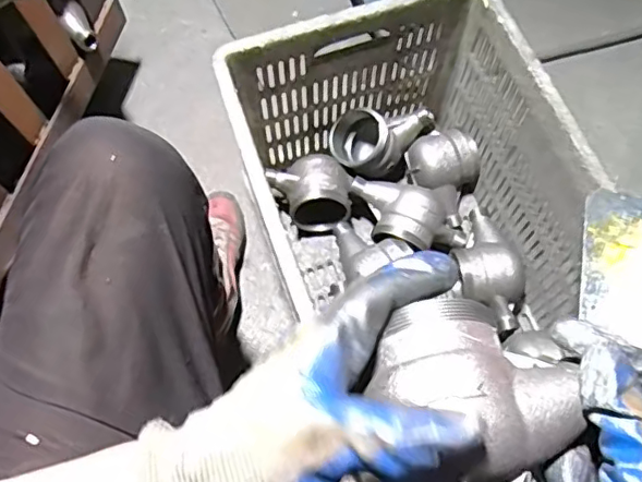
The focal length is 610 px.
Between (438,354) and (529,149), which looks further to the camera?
(529,149)

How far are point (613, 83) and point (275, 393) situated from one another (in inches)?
33.07

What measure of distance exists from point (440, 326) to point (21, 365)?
0.244 meters

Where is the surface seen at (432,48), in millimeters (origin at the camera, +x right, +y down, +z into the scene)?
(135, -234, 743)

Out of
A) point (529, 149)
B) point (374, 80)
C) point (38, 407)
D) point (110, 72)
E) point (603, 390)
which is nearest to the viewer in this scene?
point (603, 390)

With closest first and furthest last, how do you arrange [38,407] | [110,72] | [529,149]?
1. [38,407]
2. [529,149]
3. [110,72]

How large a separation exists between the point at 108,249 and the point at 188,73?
639 mm

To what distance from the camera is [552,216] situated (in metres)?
0.679

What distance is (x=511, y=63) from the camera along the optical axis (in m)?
0.646

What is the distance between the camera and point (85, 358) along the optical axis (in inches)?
14.03

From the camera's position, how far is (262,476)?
244 millimetres

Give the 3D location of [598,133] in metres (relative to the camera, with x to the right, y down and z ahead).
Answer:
(0.397, -0.153, 0.872)

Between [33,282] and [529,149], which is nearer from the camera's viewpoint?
[33,282]

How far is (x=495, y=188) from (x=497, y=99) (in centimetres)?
12.5

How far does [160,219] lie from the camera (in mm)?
388

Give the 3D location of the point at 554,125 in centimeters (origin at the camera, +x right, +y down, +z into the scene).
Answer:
(23.5, -11.6, 61.3)

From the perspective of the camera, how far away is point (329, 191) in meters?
0.778

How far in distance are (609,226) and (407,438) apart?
0.408 m

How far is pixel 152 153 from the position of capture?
1.348 ft

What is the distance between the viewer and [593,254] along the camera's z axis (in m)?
0.551

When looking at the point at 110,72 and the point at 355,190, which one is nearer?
the point at 355,190

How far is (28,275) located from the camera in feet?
1.235

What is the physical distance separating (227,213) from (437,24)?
35.7 cm
